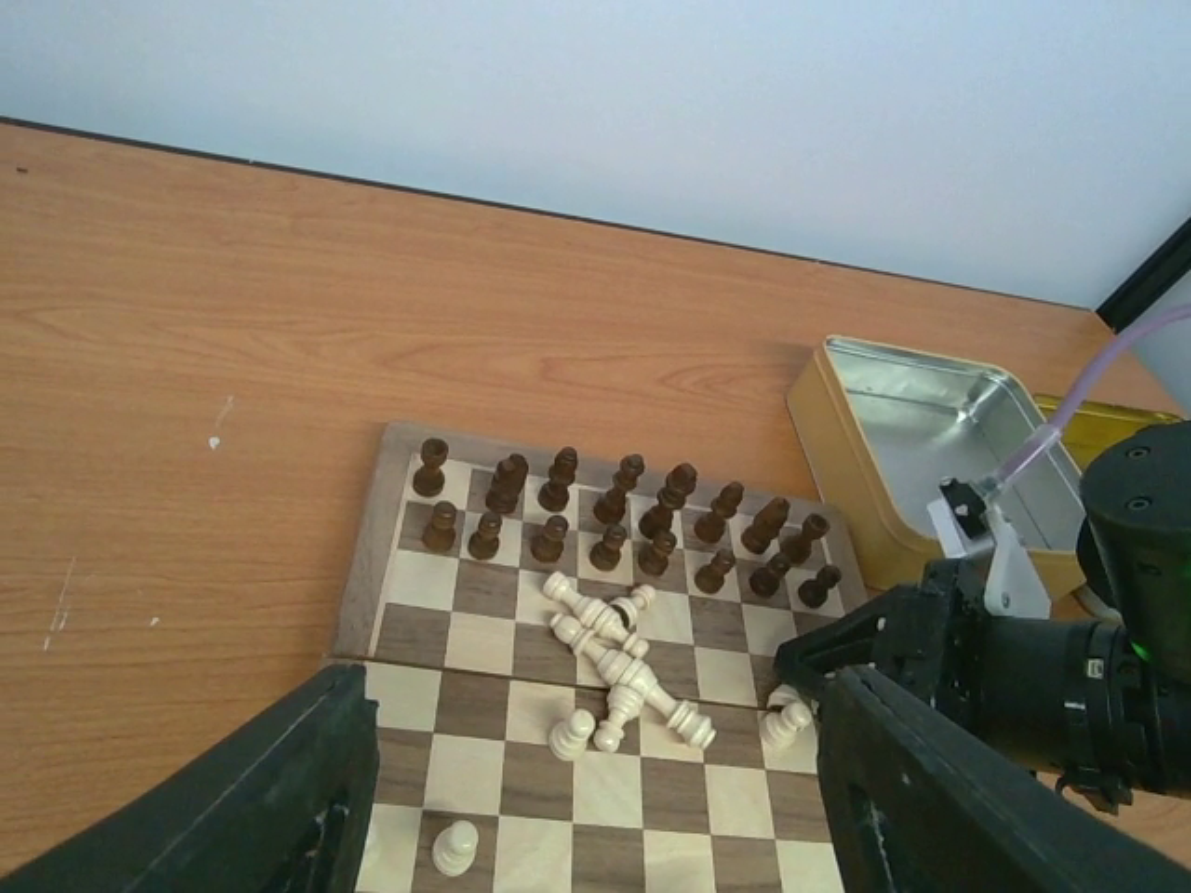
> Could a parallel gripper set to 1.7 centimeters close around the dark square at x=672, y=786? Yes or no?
no
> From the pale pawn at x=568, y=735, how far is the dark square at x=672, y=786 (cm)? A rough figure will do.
approx. 5 centimeters
